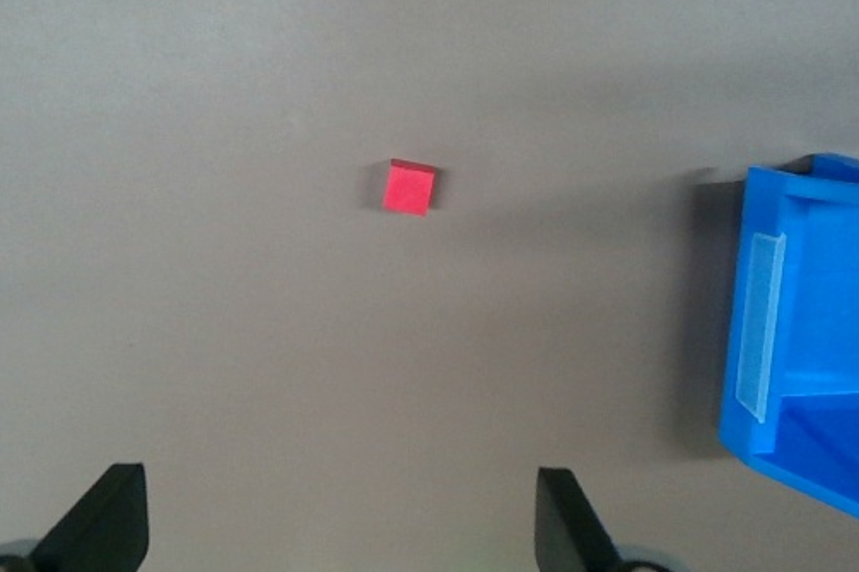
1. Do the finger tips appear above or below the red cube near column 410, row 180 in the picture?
below
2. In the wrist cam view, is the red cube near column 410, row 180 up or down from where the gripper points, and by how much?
93 millimeters up
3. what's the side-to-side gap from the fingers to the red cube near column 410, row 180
30 millimeters to the right
